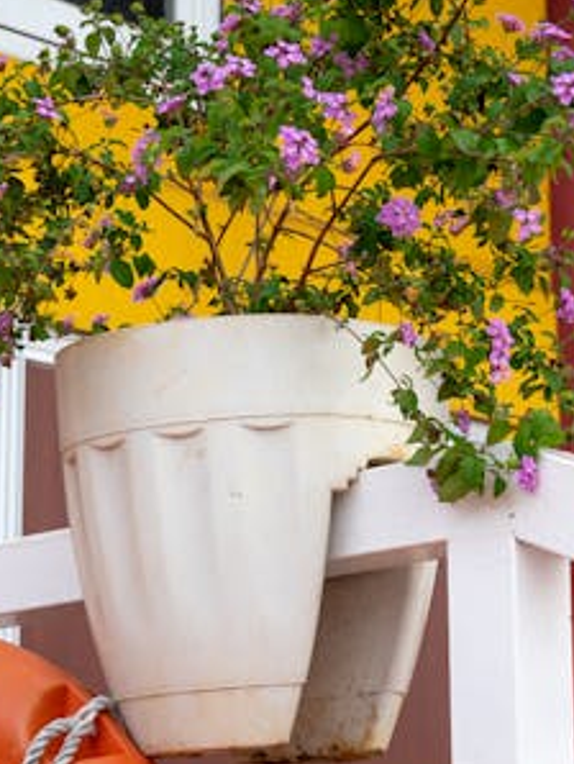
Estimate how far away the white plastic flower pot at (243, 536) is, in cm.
176.8
